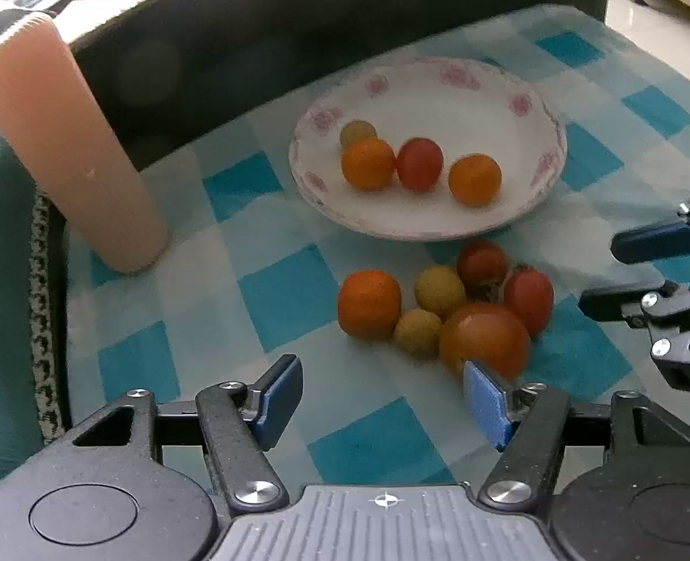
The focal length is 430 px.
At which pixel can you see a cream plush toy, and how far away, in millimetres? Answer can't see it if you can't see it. can't see it
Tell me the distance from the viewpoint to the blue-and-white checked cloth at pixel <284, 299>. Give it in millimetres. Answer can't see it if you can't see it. approx. 251 mm
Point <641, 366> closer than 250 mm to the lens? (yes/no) yes
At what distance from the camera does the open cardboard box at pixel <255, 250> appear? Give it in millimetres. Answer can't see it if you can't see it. can't see it
